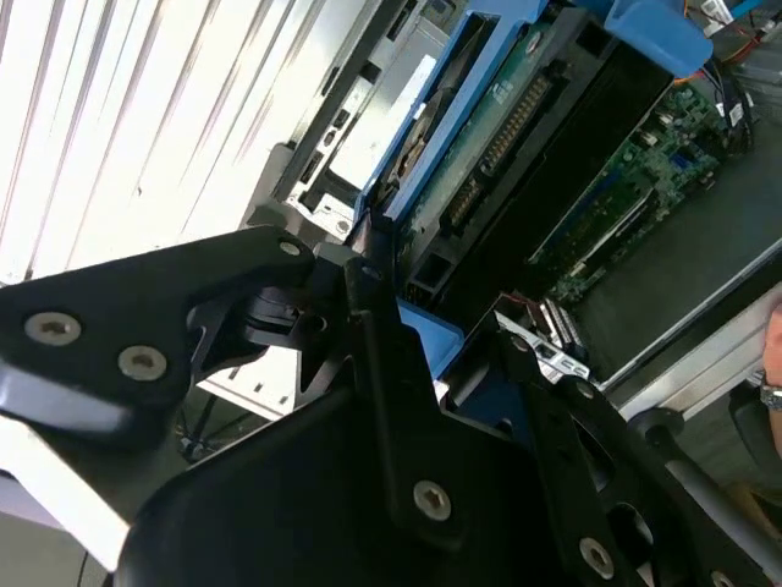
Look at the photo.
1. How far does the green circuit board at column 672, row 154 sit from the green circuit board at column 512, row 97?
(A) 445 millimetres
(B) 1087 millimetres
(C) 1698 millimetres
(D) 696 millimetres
A
